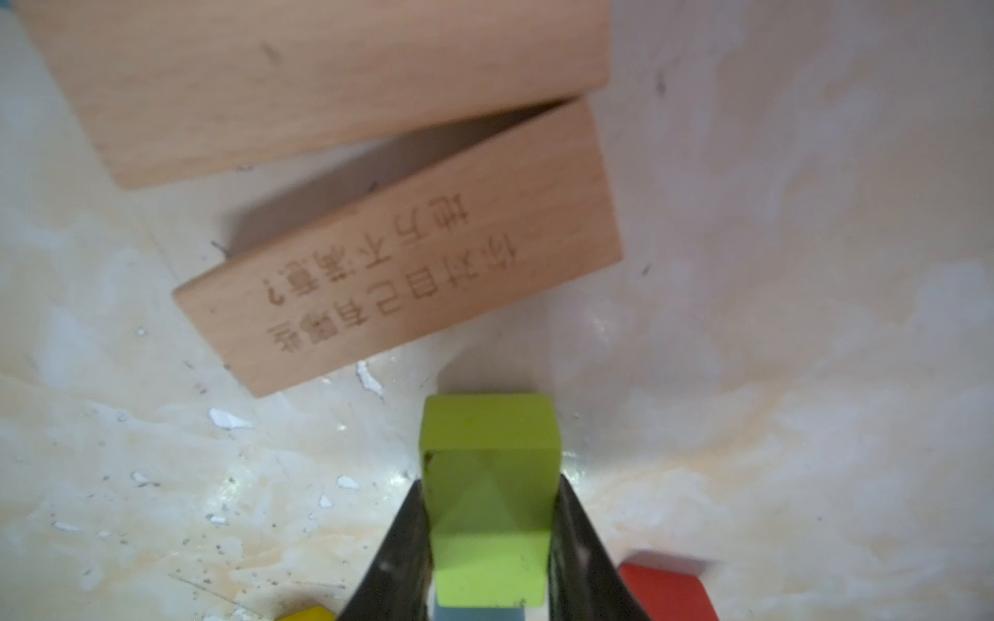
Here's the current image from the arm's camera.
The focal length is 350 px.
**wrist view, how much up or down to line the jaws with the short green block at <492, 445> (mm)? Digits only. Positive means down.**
-29

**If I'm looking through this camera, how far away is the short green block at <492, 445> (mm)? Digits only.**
75

